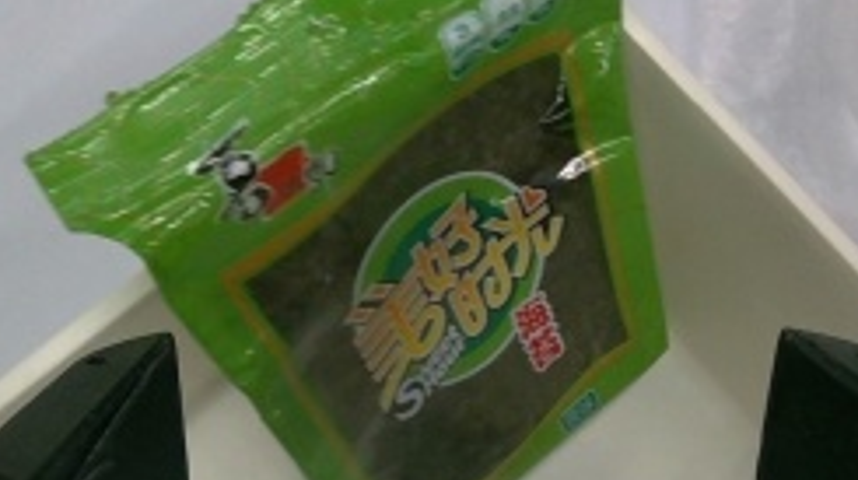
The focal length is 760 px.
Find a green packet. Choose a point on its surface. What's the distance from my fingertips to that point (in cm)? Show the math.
Where the fingertips would meet: pixel (464, 376), depth ≈ 11.4 cm
Green packet: pixel (365, 176), depth ≈ 14.0 cm
Forward = object depth − fingertip depth = 14.0 − 11.4 = 2.6 cm
Right of the fingertips ≈ -1.6 cm
Down from the fingertips ≈ -3.5 cm
Distance = √(forward² + right² + down²) = √(2.6² + (-1.6)² + (-3.5)²) = 4.6 cm
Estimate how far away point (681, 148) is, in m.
0.180
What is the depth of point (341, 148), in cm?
13.4
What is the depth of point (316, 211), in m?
0.138
